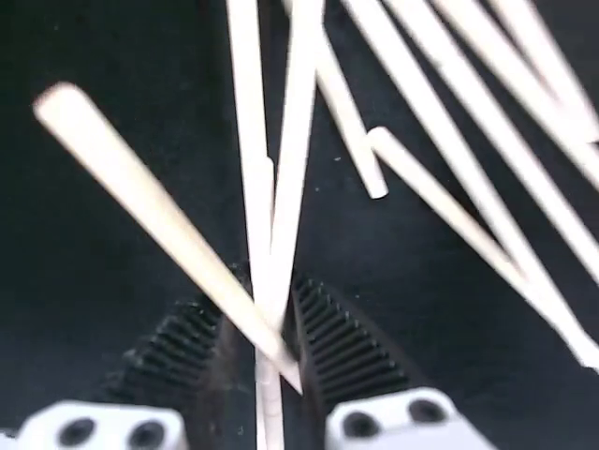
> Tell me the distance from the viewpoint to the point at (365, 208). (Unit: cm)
about 13.9 centimeters
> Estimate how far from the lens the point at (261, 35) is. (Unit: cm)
about 11.7 centimeters
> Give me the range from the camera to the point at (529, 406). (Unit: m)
about 0.178 meters
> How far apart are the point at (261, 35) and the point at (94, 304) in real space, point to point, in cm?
about 10.5 centimeters
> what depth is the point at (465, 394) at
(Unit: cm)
about 17.3 centimeters
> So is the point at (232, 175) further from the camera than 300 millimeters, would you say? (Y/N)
N
